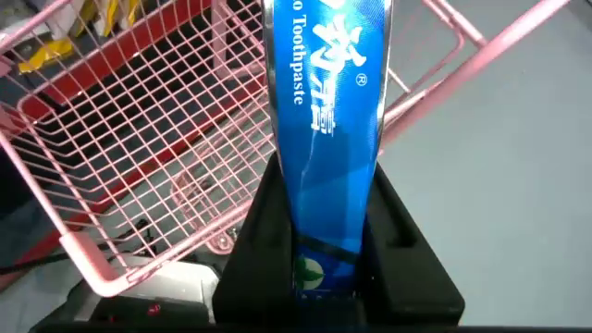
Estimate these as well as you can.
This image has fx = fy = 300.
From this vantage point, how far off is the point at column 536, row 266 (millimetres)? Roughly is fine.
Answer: 1073mm.
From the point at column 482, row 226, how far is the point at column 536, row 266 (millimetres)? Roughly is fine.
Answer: 244mm.
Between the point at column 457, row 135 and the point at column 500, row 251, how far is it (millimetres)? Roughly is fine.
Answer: 438mm.
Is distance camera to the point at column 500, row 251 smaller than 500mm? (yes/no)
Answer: No.
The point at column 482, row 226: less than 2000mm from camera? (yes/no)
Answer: Yes.
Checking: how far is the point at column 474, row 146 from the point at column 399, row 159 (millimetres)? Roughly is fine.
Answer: 301mm.
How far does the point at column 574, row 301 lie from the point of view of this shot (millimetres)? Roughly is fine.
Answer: 1070mm.
